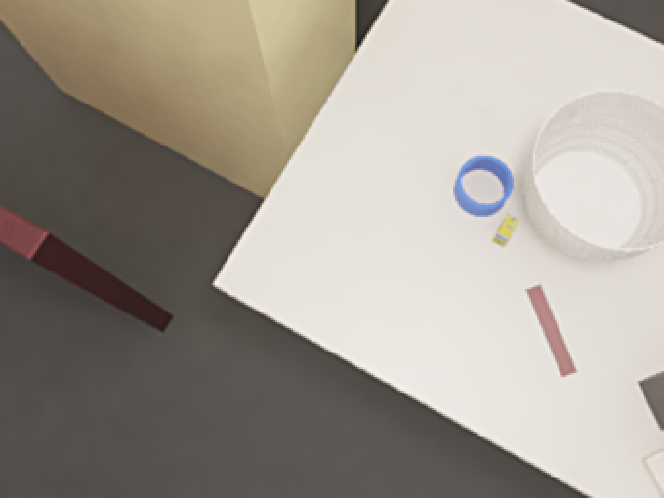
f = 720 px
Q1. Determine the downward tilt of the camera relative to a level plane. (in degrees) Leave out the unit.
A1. 75

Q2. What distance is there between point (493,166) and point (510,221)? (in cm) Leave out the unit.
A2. 10.6

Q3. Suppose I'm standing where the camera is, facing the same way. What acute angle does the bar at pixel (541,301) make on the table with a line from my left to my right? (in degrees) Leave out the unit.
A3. 72

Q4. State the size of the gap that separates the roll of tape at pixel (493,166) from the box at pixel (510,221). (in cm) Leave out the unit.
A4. 1.8

